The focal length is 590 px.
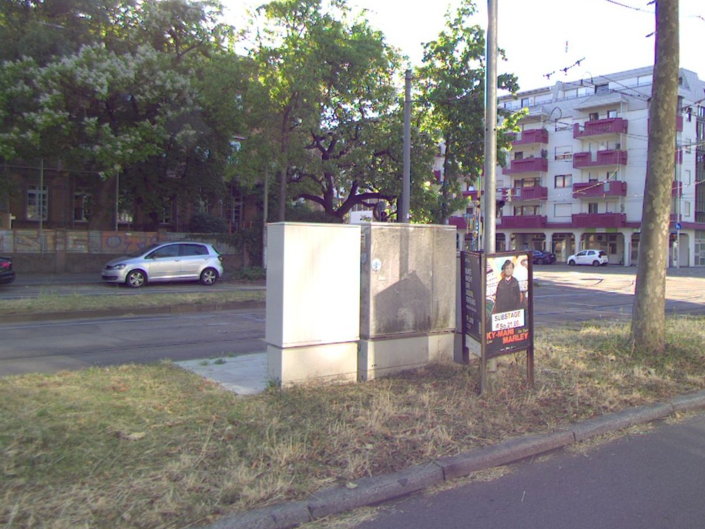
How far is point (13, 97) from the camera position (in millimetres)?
24054

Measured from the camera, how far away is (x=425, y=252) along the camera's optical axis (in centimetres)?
616

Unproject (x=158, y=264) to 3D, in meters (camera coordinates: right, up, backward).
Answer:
(-6.77, 0.02, -21.43)

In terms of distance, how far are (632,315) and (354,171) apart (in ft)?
96.1

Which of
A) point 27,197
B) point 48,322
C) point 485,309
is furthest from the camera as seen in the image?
point 27,197

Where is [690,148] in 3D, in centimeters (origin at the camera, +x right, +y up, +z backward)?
(3123, 1024, -5226)

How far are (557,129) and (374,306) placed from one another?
57.1 m

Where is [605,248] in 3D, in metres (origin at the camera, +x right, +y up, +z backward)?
(25.57, 1.54, -58.02)

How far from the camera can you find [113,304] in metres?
12.6

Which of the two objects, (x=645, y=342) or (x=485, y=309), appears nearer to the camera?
(x=485, y=309)

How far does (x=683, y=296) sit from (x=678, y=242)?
136ft

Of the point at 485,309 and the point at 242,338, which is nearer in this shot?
the point at 485,309

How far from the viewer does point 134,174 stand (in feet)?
101

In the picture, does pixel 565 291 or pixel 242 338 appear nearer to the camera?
pixel 242 338

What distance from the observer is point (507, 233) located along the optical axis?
206 feet

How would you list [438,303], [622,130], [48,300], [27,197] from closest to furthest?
[438,303] < [48,300] < [27,197] < [622,130]

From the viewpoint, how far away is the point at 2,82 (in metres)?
22.2

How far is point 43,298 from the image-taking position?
1274 centimetres

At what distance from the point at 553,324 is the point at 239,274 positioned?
16.4 meters

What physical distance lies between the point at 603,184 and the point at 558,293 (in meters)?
39.3

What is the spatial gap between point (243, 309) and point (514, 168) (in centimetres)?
5287

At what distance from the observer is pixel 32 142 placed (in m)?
24.8

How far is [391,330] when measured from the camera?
597 centimetres
